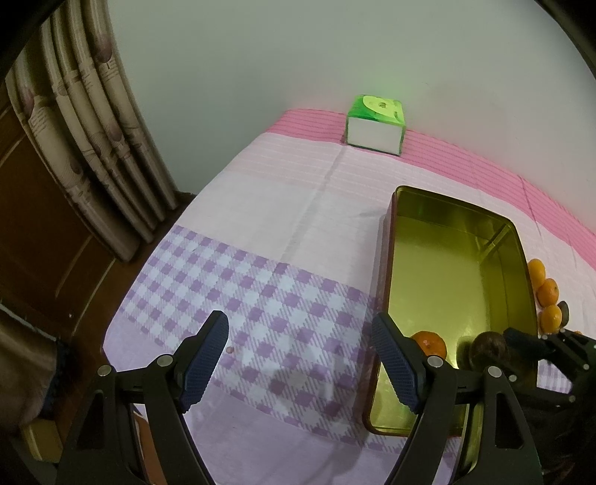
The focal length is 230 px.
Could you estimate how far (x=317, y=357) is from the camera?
0.177 meters

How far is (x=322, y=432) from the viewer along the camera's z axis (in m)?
0.141

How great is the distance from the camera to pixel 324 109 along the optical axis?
0.429 meters

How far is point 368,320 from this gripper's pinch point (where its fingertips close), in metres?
0.091

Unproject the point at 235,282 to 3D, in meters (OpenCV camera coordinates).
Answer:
(-0.062, 0.030, 0.221)

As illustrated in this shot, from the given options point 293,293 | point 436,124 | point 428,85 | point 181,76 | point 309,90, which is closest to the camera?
point 293,293

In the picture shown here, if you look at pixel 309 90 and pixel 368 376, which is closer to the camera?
pixel 368 376

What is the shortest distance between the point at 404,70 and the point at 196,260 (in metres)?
0.465

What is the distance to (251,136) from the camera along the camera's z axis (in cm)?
56.7

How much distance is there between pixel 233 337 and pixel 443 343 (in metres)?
0.181

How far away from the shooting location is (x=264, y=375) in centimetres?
17.1

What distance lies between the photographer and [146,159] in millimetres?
725

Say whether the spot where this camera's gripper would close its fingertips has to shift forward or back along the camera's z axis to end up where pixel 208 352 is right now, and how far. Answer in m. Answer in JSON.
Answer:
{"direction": "back", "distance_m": 0.048}

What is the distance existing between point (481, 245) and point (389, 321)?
231 mm

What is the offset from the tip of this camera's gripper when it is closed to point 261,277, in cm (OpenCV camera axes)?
(-3.6, -1.0, 9.1)

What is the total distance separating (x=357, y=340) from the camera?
18.2cm

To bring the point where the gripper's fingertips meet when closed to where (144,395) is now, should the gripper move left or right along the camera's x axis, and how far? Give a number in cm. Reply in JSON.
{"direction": "left", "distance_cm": 4.9}

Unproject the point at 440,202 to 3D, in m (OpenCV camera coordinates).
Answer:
(0.159, -0.055, 0.216)

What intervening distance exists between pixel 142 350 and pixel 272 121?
0.545 metres

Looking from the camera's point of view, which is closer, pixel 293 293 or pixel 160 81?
pixel 293 293

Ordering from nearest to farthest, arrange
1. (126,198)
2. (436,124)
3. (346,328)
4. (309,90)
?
(346,328) → (436,124) → (309,90) → (126,198)

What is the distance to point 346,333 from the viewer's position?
0.186 m

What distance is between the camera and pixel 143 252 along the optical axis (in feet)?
2.949

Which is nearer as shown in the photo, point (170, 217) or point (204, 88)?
point (204, 88)

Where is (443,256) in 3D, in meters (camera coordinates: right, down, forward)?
(0.162, 0.004, 0.221)

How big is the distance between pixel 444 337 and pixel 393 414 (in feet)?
0.280

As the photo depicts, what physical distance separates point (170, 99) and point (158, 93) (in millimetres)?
68
